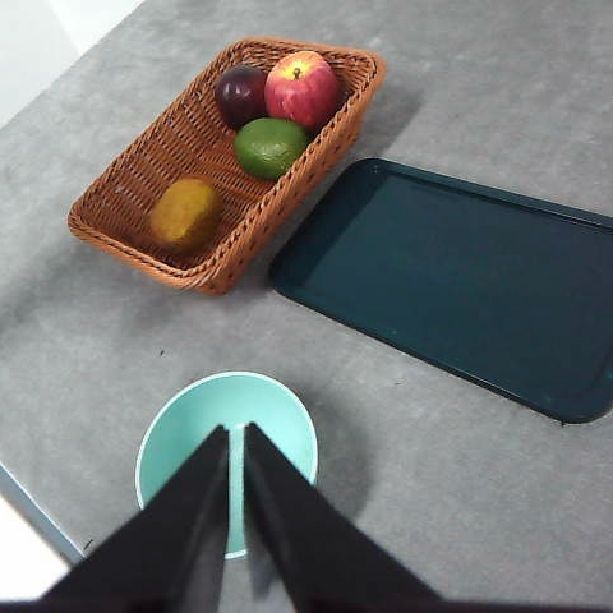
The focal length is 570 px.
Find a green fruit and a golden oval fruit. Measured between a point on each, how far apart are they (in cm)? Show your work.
Green fruit: pixel (271, 146), depth ~ 50.9 cm
Golden oval fruit: pixel (187, 212), depth ~ 50.3 cm
Offset across the image ~ 9.5 cm
Depth offset = 50.9 - 50.3 = 0.6 cm
Distance = sqrt(offset across the image**2 + depth offset**2) = sqrt(9.5**2 + 0.6**2) = 9.5 cm
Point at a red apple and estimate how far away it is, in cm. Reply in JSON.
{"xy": [300, 87], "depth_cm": 51.2}
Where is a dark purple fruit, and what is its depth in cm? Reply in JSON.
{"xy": [239, 93], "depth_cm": 55.4}
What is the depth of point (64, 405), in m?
0.50
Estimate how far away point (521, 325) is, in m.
0.40
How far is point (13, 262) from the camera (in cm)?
63.0
